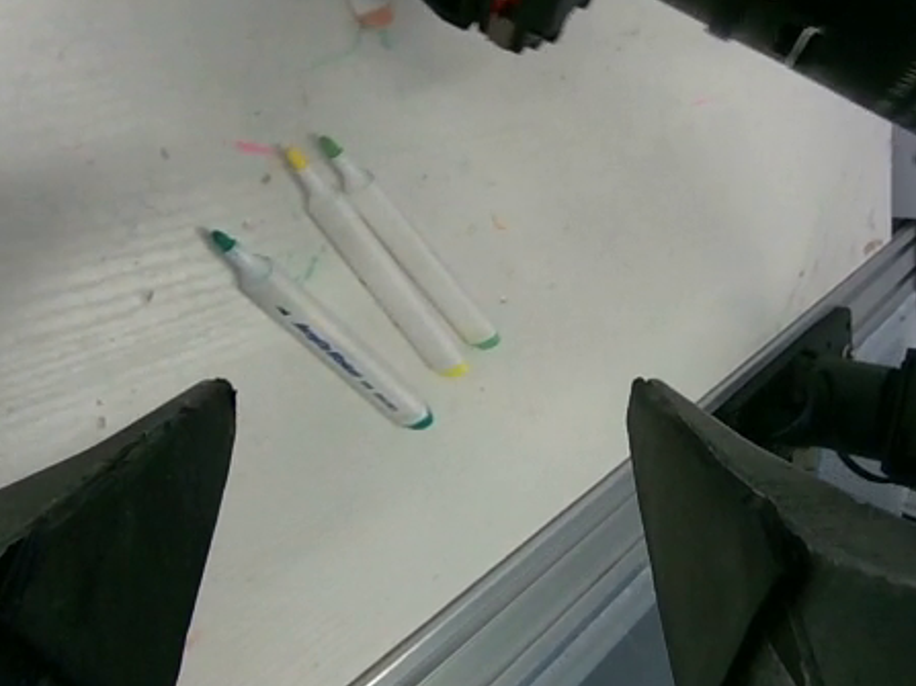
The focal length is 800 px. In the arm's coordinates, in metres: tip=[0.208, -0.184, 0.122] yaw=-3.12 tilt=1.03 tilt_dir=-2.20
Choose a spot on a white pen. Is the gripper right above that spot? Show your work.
White pen: at (261, 281)
Going straight down, the gripper lands at: (167, 312)
Gap right in the picture ≈ 0.026 m
Gap up in the picture ≈ 0.007 m
Picture right, in the arm's axes = (cos(yaw), sin(yaw)) = (cos(-3.12), sin(-3.12)) = (-1.000, -0.022)
Picture up, in the arm's axes = (-sin(yaw), cos(yaw)) = (0.022, -1.000)
Move = gap right * picture right + gap up * picture up = 0.026 * (-1.000, -0.022) + 0.007 * (0.022, -1.000) = (-0.026, -0.008) m
New position = tip + move = (0.208, -0.184) + (-0.026, -0.008) = (0.182, -0.192) m
Length of the move = sqrt((-0.026)^2 + (-0.008)^2) = 0.027 m
Lined up (within 0.02 m)? 0.027 >= 0.02, so no
